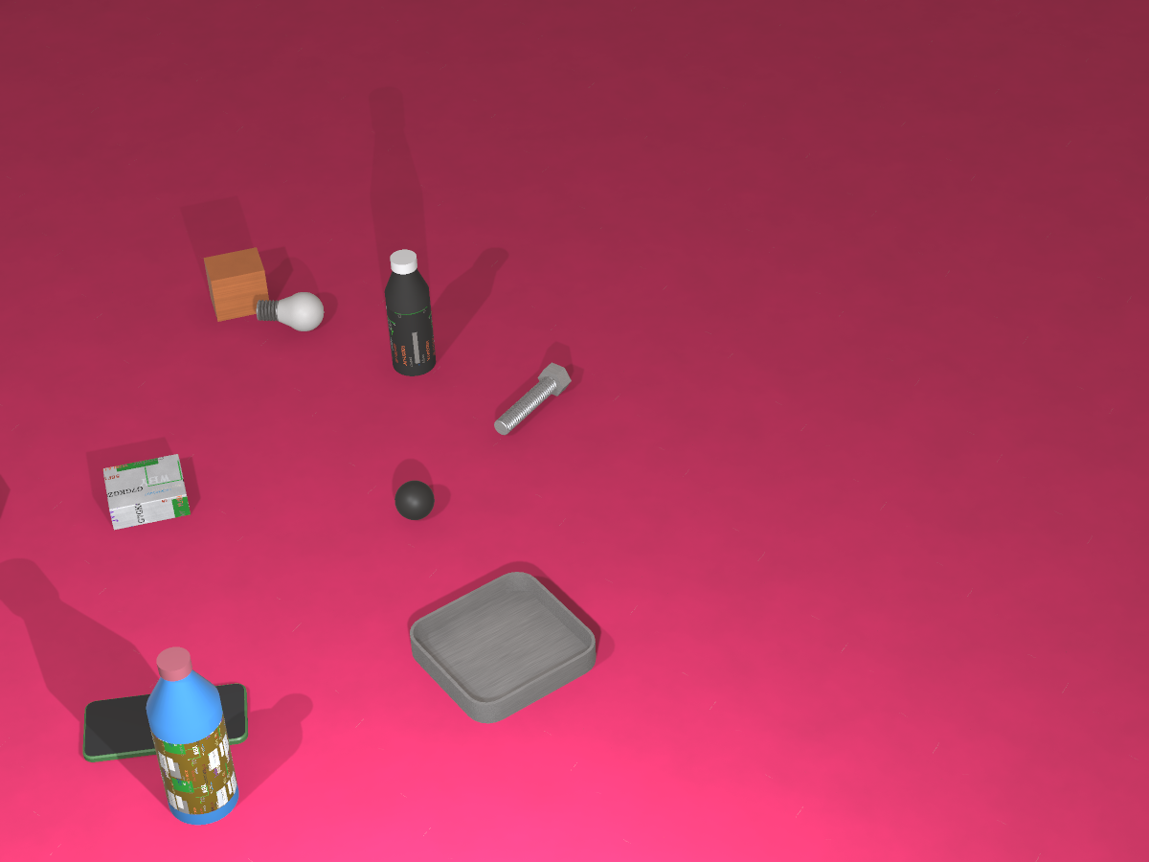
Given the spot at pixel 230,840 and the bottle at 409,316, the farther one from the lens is the bottle at 409,316.
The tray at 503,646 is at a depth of 2.2 metres.
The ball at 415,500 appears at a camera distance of 2.3 metres.
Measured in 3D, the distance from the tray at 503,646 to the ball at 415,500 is 0.2 metres.
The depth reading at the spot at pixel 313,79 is 3.1 metres.
